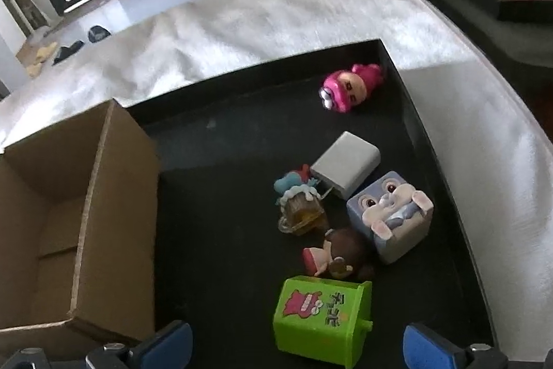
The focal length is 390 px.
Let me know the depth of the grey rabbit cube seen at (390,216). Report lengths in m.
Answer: 0.243 metres
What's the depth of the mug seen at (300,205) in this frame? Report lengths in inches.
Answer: 11.0 inches
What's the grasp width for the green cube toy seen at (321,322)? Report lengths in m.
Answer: 0.058 metres
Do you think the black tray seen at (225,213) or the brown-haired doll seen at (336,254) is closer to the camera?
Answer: the brown-haired doll
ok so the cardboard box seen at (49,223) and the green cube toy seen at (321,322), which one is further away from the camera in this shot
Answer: the cardboard box
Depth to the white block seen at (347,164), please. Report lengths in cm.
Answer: 29.5 centimetres
